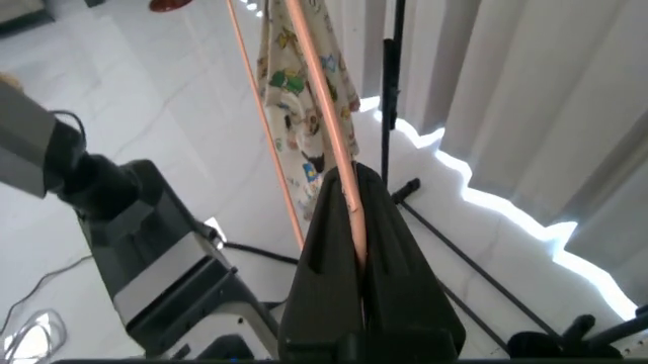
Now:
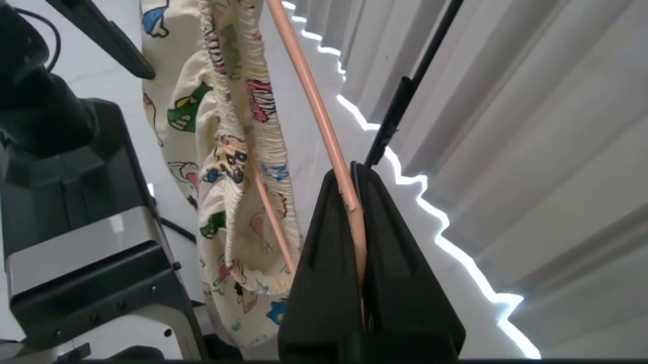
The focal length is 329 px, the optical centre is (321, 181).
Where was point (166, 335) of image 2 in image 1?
[240, 322]
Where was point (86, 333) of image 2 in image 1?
[183, 336]
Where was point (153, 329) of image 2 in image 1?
[229, 320]
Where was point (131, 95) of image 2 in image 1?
[160, 148]
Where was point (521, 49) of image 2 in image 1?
out of view
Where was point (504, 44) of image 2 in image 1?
out of view
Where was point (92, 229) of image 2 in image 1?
[162, 260]
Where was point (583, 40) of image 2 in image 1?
out of view
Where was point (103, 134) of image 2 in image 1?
[146, 187]
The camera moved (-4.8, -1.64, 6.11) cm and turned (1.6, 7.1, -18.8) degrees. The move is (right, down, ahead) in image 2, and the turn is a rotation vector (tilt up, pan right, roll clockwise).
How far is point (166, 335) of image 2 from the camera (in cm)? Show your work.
Match in image 1: (240, 322)
Lens distortion: small
Without the rotation = (240, 322) rotated by (-1.6, -7.1, 18.8) degrees = (149, 297)
Disparity in y = 297 - 335 = -38 px
Pixels from centre = 297 - 181 = 116 px
Depth = (focal length * move down - pixels from centre * move ahead) / disparity = (329 * (-1.64) - 116 * 6.11) / (-38) = (-539.56 - 708.76) / (-38) = -1248.32 / (-38) = 32.9 cm
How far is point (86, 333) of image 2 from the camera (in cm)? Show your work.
Match in image 1: (183, 336)
Lens distortion: small
Without the rotation = (183, 336) rotated by (-1.6, -7.1, 18.8) degrees = (81, 294)
Disparity in y = 294 - 333 = -39 px
Pixels from centre = 294 - 181 = 113 px
Depth = (focal length * move down - pixels from centre * move ahead) / disparity = (329 * (-1.64) - 113 * 6.11) / (-39) = (-539.56 - 690.43) / (-39) = -1229.99 / (-39) = 31.5 cm
